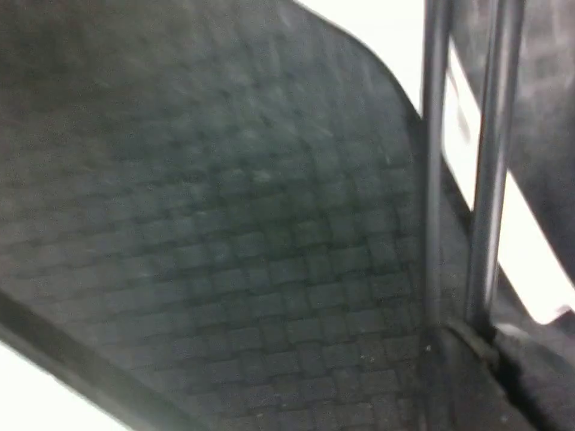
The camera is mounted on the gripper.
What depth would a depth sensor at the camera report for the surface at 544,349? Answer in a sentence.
It's roughly 16.6 centimetres from the lens.

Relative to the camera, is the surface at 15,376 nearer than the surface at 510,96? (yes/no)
No.

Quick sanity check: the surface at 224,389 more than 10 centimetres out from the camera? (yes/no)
Yes.

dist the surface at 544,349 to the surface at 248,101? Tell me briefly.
Roughly 11.7 centimetres.

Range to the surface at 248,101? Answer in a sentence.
It's 16.8 centimetres away.

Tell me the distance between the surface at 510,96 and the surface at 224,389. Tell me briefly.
13.2 centimetres or so.

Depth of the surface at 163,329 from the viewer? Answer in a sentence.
Its depth is about 19.1 centimetres.

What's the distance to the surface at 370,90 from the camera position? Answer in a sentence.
Its depth is about 16.1 centimetres.

